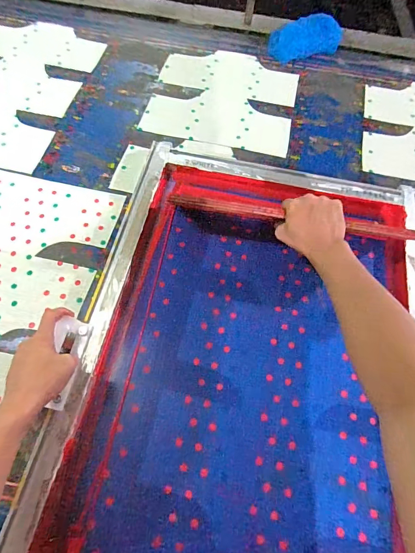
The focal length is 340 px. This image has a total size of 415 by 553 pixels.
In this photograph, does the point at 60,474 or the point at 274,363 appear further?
the point at 274,363

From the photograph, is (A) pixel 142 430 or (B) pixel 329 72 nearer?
(A) pixel 142 430

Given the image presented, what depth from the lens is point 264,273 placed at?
58.7 centimetres

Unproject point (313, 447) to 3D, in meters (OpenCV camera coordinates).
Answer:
(0.150, 0.242, 0.476)

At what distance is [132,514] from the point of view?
0.433 meters

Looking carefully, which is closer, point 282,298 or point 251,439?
point 251,439

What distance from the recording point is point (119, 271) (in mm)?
556

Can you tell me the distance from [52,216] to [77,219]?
4.9 centimetres

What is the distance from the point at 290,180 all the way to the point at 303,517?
21.29 inches

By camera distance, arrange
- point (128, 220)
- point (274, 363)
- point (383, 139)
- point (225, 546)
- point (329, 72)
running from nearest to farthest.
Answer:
point (225, 546)
point (274, 363)
point (128, 220)
point (383, 139)
point (329, 72)

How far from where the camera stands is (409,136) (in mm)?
761

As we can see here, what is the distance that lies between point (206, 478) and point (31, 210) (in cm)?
54.6

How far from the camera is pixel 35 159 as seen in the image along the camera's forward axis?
27.33 inches

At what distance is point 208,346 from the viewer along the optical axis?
1.744 feet

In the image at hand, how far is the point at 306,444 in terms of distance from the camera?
477mm

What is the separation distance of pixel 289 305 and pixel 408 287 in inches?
7.95

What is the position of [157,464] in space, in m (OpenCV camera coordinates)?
(-0.068, 0.257, 0.460)

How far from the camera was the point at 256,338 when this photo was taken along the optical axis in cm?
53.8

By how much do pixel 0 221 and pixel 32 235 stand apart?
0.231 ft

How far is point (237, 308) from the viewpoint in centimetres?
55.9

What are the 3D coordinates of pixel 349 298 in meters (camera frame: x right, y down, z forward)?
(0.176, 0.028, 0.419)

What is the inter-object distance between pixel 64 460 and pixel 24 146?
61.1 cm

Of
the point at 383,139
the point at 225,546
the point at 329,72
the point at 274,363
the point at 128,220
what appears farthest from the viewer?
the point at 329,72
